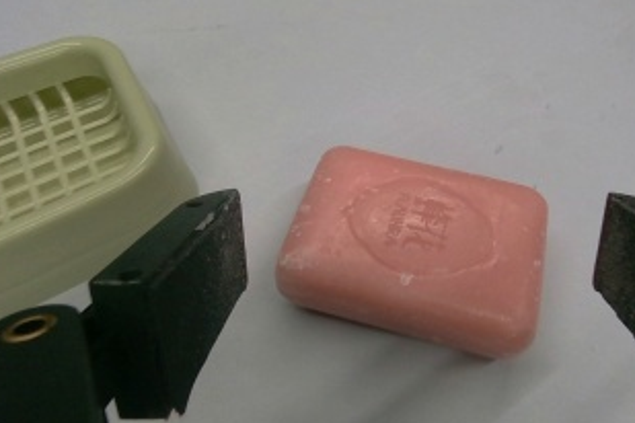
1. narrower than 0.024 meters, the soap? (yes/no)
No.
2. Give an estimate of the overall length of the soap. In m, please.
0.074
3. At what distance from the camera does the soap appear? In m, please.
0.128
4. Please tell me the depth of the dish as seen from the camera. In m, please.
0.159
